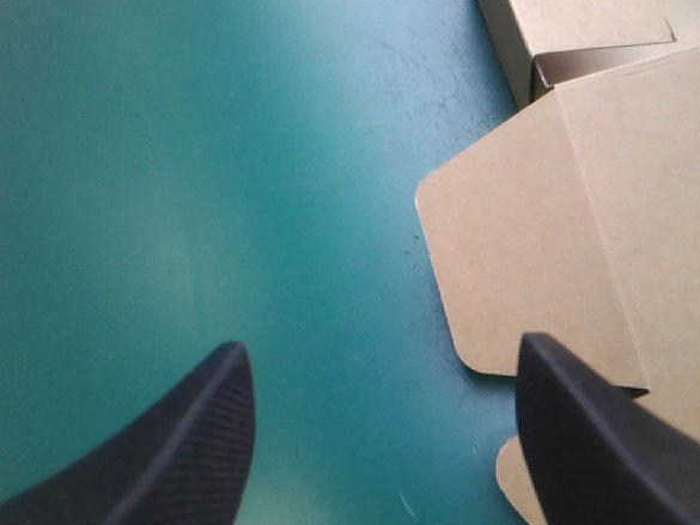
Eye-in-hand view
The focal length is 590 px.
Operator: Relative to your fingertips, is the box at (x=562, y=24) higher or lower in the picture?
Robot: higher
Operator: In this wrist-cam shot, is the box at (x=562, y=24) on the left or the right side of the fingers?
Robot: right
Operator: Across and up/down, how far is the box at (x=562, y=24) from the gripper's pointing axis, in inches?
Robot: right by 4.4 and up by 2.3
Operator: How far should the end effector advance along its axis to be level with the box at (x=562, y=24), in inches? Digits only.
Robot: 10.7
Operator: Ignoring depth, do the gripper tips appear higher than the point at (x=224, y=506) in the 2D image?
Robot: yes
